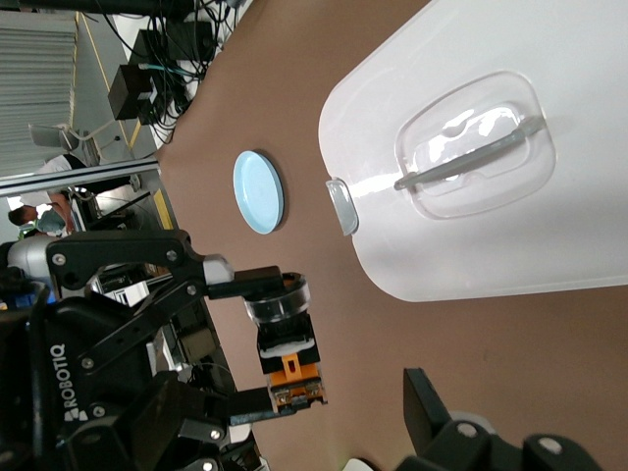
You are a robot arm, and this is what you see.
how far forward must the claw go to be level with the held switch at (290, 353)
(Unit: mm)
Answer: 63 millimeters
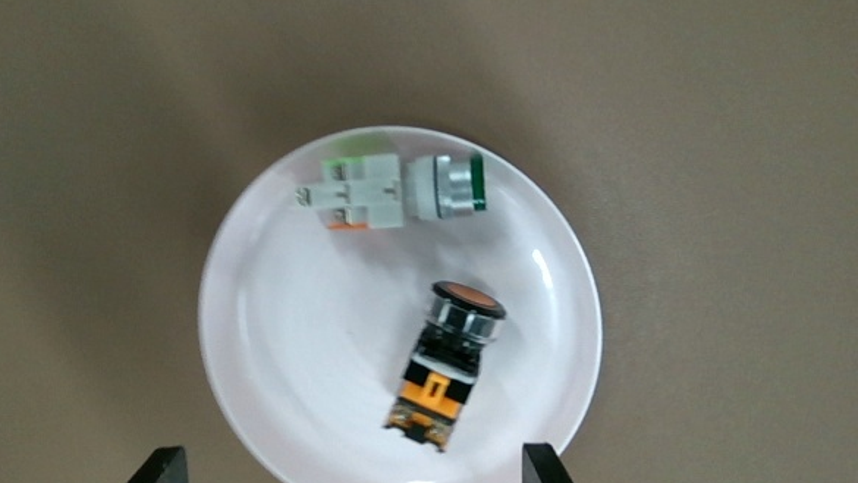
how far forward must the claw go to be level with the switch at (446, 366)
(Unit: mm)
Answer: 72 millimeters
